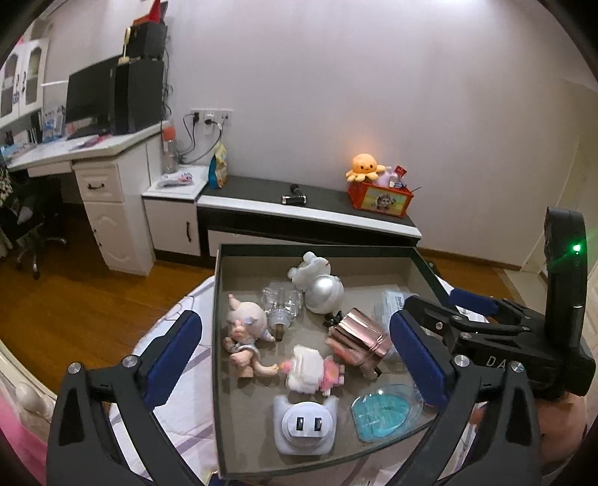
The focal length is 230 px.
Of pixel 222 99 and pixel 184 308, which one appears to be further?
pixel 222 99

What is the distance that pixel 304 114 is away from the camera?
1091 millimetres

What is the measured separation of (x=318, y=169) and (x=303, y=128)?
10.19 inches

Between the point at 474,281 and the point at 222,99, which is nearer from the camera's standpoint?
the point at 222,99

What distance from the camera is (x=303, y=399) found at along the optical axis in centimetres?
17.8

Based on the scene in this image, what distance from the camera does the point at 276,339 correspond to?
221 millimetres

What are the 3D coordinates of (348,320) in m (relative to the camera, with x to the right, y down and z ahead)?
(0.050, 0.067, 0.199)

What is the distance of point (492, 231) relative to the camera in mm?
1560

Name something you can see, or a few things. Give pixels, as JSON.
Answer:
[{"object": "tray", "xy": [218, 336]}]

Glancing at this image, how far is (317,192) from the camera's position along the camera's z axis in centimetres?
127.3

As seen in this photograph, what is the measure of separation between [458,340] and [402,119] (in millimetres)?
1368

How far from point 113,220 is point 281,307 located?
1.043 m

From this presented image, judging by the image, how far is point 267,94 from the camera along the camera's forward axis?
1.014 m

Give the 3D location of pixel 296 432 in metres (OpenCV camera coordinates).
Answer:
(0.002, 0.126, 0.119)

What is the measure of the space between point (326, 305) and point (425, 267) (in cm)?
16.4

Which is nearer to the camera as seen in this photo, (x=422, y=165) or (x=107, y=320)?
(x=107, y=320)

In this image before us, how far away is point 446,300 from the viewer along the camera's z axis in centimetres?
24.7

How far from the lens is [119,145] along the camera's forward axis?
26.05 inches
